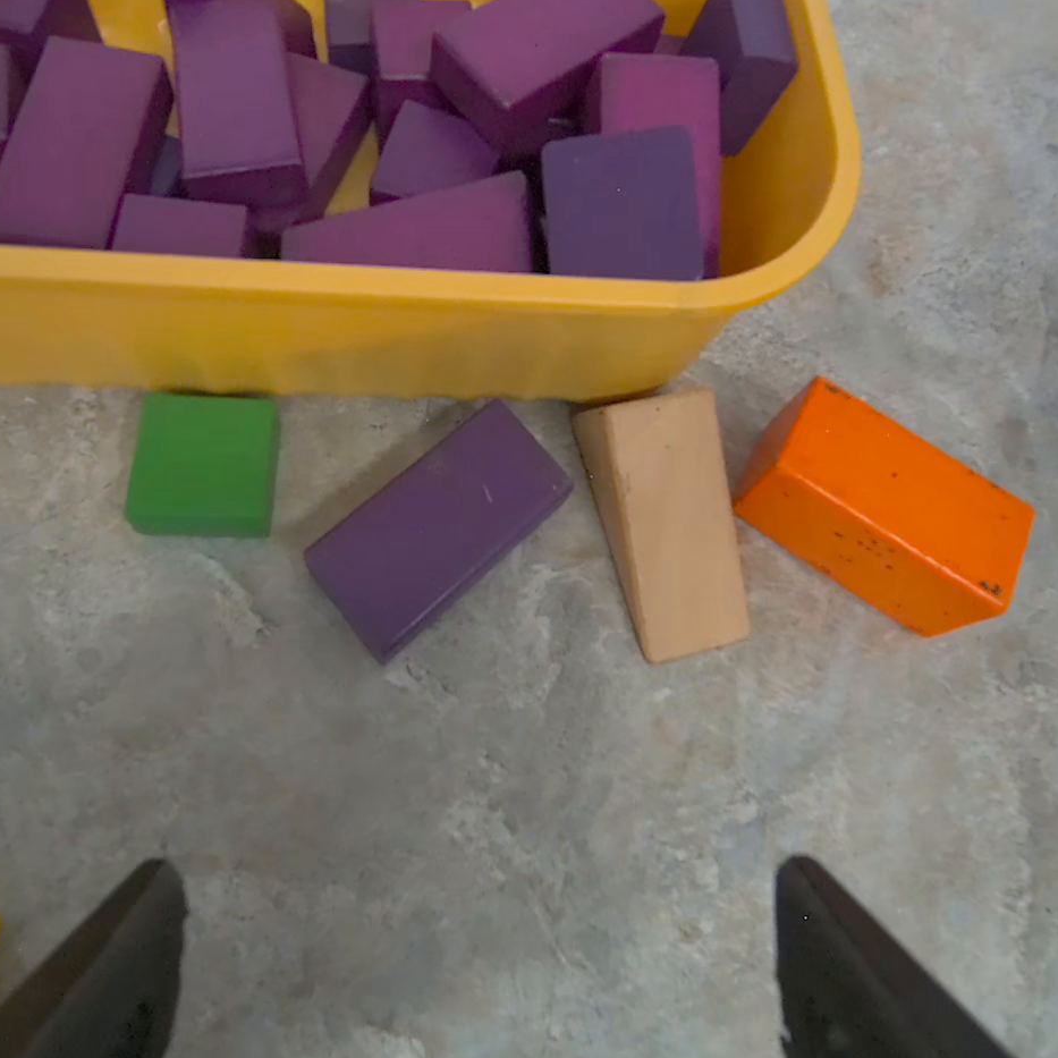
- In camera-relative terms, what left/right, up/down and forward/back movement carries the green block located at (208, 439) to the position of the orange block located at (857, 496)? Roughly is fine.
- right 6 inches, then down 0 inches, then back 0 inches
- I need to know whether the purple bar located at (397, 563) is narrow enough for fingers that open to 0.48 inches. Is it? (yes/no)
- no
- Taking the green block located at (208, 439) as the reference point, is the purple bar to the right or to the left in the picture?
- right
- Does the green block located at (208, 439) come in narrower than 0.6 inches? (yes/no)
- no
